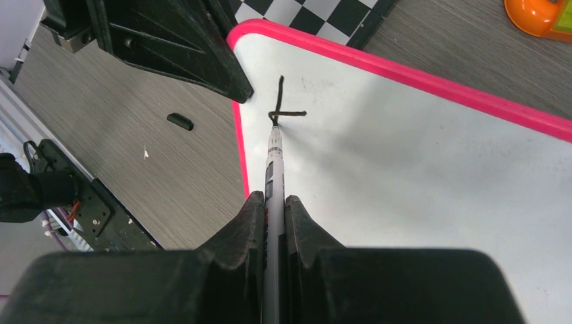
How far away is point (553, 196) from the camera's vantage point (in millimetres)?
130

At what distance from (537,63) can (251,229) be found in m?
0.360

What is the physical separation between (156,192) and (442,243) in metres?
0.408

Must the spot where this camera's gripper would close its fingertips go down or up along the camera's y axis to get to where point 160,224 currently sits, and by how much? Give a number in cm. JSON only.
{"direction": "down", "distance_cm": 7.6}

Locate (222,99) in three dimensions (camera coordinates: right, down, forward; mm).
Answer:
(-85, -93, 412)

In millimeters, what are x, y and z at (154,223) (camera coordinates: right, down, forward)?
(-207, 92, 468)

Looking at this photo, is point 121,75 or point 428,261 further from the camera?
point 121,75

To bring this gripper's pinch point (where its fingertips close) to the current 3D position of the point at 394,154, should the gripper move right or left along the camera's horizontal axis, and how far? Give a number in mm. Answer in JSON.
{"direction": "right", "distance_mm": 63}

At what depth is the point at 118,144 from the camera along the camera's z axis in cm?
48.0

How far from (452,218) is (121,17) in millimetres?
212

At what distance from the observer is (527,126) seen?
4.52 inches

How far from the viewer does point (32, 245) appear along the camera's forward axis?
0.565 m

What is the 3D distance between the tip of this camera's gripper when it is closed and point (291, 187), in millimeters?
78

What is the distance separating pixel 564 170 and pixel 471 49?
9.77 inches

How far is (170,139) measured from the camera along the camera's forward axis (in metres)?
0.445

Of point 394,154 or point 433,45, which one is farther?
point 433,45

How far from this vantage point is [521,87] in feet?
0.991

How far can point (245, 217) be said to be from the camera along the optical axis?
110 mm

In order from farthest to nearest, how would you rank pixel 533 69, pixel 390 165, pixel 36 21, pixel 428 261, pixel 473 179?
pixel 36 21 > pixel 533 69 > pixel 390 165 > pixel 473 179 > pixel 428 261

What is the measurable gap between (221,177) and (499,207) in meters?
0.340

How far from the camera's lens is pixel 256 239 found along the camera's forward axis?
0.298ft

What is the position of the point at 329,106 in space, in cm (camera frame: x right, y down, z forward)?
(2.5, -3.1, 15.3)

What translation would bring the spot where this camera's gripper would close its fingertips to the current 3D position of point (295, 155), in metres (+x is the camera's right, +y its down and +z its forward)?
(0.012, -0.025, 0.048)

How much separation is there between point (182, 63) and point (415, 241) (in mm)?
189

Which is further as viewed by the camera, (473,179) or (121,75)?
(121,75)

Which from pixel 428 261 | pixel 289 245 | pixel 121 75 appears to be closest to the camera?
pixel 428 261

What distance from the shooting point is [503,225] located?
15.4 cm
